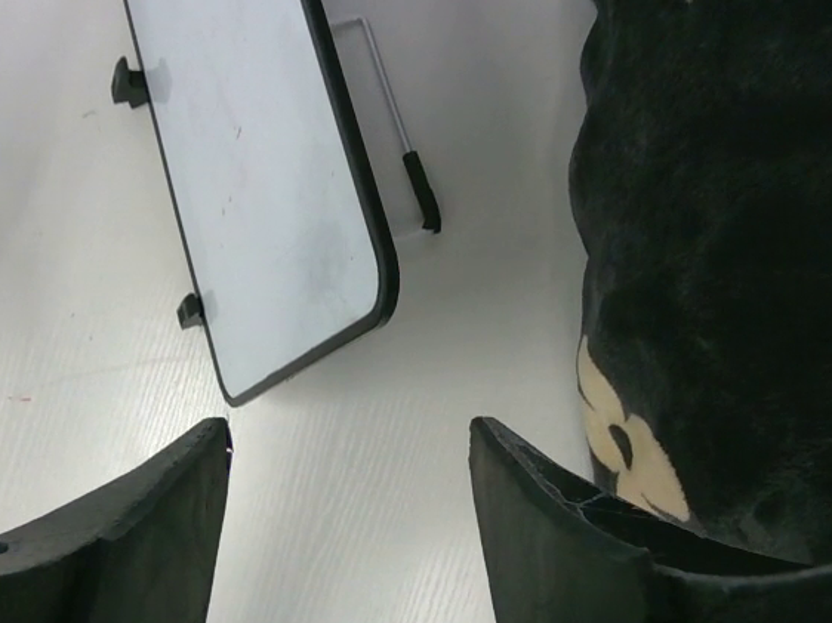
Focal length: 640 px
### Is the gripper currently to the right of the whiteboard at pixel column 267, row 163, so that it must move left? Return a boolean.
True

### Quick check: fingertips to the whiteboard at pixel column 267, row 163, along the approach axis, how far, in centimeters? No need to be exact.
15

